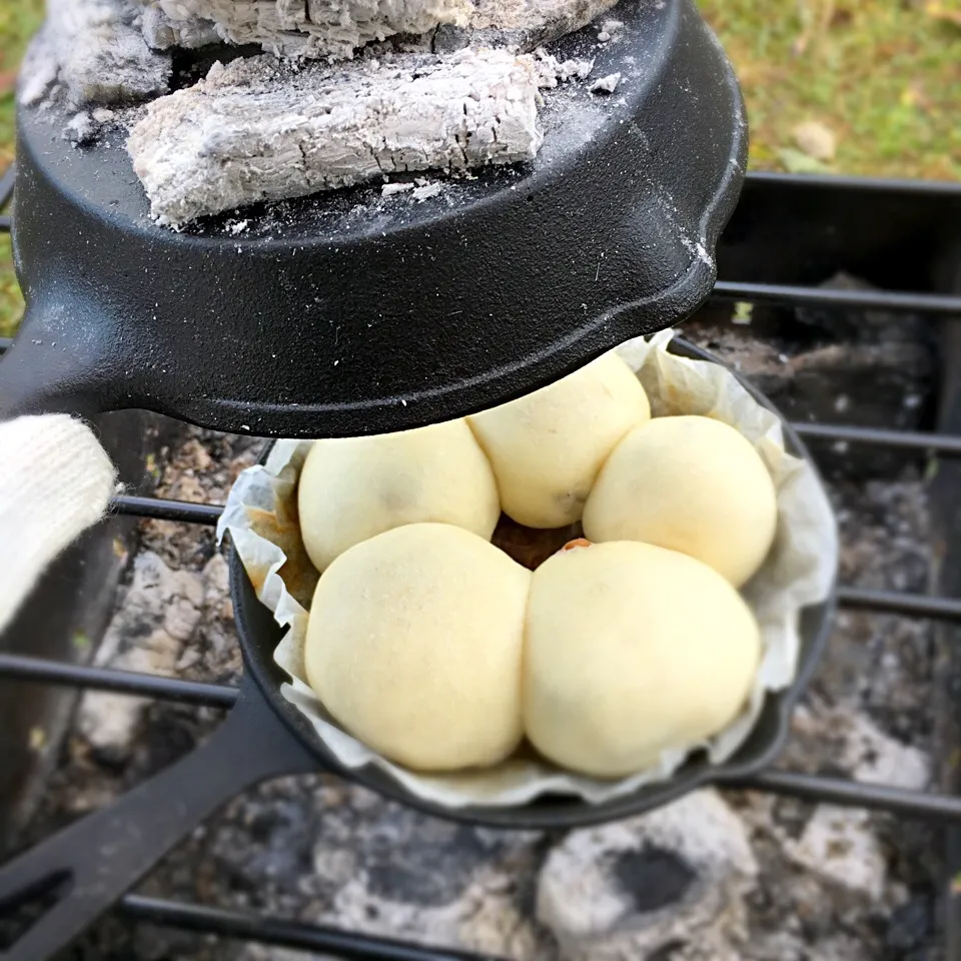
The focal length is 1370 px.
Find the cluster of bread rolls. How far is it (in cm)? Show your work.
Location: (547, 626)
Edge pixels: (310, 614), (771, 542)
Apparent span = √((771 - 310)² + (614 - 542)²) = 467 px
Actual span ≈ 14.2 cm
Distance from the camera = focal length · actual span / apparent span = 1370 · 14.2 / 467 = 41.7 cm
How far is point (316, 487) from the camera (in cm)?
45.4
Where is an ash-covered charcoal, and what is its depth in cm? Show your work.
Location: (329, 128)
Edge pixels: (131, 155), (537, 95)
Apparent span = √((537 - 131)² + (155 - 95)²) = 410 px
Actual span ≈ 10.3 cm
Distance from the camera = focal length · actual span / apparent span = 1370 · 10.3 / 410 = 34.4 cm
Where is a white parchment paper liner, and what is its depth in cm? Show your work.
Location: (768, 591)
Edge pixels: (277, 646), (833, 526)
Apparent span = √((833 - 277)² + (646 - 526)²) = 569 px
Actual span ≈ 18.5 cm
Distance from the camera = focal length · actual span / apparent span = 1370 · 18.5 / 569 = 44.5 cm
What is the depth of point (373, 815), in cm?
57.4
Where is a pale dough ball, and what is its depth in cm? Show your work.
Location: (422, 646)
Edge pixels: (390, 532), (454, 768)
Apparent span = √((454 - 390)² + (768 - 532)²) = 245 px
Actual span ≈ 7.3 cm
Distance from the camera = focal length · actual span / apparent span = 1370 · 7.3 / 245 = 40.8 cm
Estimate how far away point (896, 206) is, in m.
0.568
